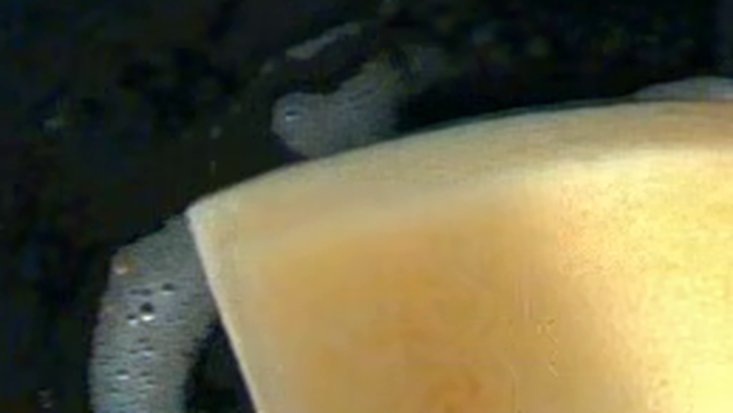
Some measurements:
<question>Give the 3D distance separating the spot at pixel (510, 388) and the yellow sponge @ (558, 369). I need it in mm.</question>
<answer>Taking depth into account, the spot at pixel (510, 388) and the yellow sponge @ (558, 369) are 4 millimetres apart.</answer>
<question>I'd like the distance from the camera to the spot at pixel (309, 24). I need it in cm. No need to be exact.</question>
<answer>The camera is separated from the spot at pixel (309, 24) by 10 centimetres.</answer>
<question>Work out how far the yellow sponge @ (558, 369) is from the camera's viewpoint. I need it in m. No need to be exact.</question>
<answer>The distance from the camera to the yellow sponge @ (558, 369) is 0.07 metres.</answer>
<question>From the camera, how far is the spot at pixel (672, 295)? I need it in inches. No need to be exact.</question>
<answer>The distance from the camera to the spot at pixel (672, 295) is 3 inches.</answer>
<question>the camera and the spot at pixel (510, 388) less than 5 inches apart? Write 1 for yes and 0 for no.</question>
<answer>1</answer>
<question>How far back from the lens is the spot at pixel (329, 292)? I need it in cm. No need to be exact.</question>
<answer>The spot at pixel (329, 292) lies at roughly 8 centimetres from the camera.</answer>
